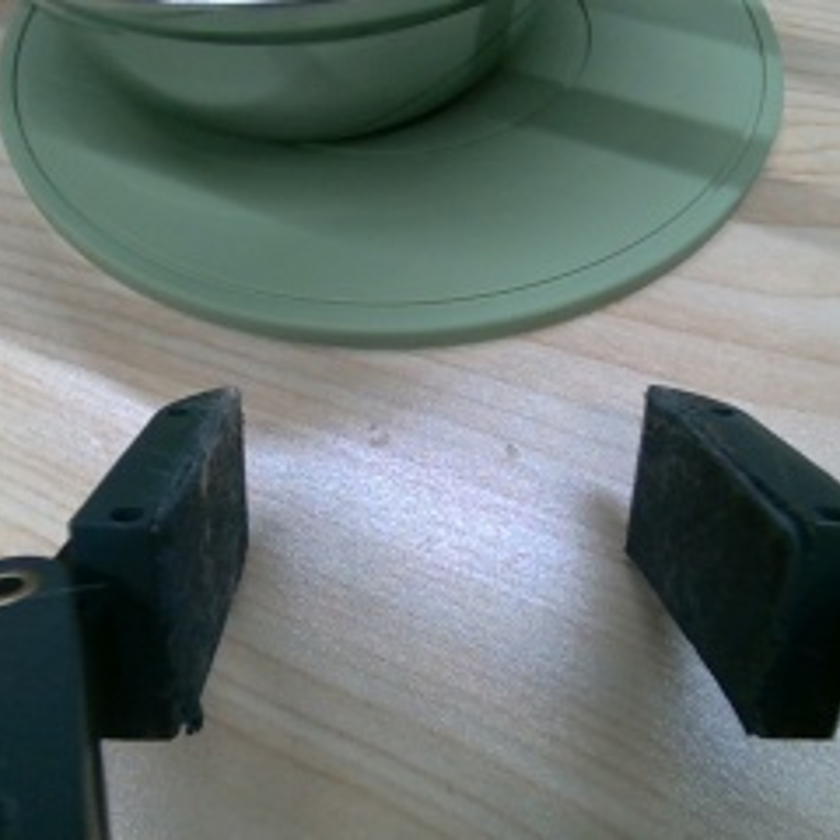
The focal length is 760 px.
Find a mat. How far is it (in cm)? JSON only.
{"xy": [516, 229], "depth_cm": 13.2}
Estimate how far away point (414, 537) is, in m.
0.109
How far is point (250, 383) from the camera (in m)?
0.123
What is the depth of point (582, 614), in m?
0.104
